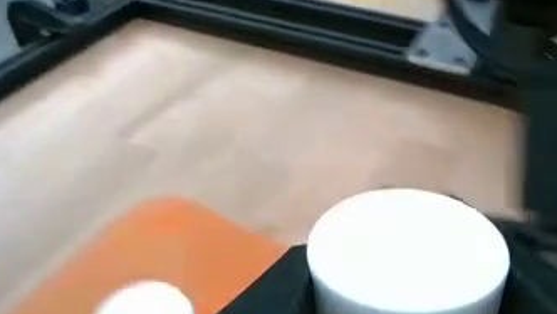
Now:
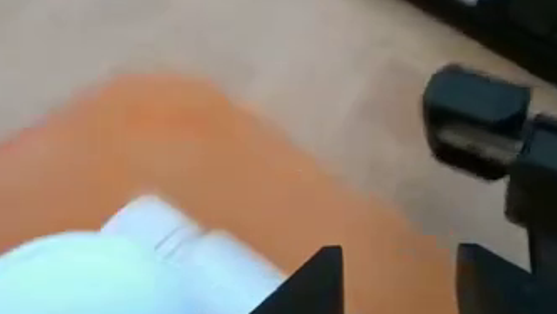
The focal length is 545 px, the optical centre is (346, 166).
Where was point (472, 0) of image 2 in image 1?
[465, 71]
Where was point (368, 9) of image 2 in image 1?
[382, 102]
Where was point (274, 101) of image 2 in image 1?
[302, 192]
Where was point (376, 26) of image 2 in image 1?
[387, 114]
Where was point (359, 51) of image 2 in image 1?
[371, 138]
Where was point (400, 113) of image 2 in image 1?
[401, 180]
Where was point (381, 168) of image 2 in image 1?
hidden
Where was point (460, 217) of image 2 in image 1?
hidden
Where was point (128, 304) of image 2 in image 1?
out of view
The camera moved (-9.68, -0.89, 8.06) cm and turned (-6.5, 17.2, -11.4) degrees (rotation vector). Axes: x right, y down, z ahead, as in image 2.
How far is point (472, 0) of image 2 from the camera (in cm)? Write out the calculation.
Match in image 1: (465, 71)
Lens distortion: small
Corrected for the turn = (465, 71) rotated by (6.5, -17.2, 11.4) degrees = (324, 18)
Shift in x = 324 - 472 = -148 px
Pixels from centre = 324 - 346 = -22 px
Depth = (focal length * move right - pixels from centre * move ahead) / shift = (545 * (-9.68) - (-22) * 8.06) / (-148) = (-5275.6 - (-177.32)) / (-148) = -5098.28 / (-148) = 34.4 cm
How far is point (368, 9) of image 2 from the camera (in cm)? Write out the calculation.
Match in image 1: (382, 102)
Lens distortion: small
Corrected for the turn = (382, 102) rotated by (6.5, -17.2, 11.4) degrees = (235, 28)
Shift in x = 235 - 368 = -133 px
Pixels from centre = 235 - 346 = -111 px
Depth = (focal length * move right - pixels from centre * move ahead) / shift = (545 * (-9.68) - (-111) * 8.06) / (-133) = (-5275.6 - (-894.66)) / (-133) = -4380.94 / (-133) = 32.9 cm
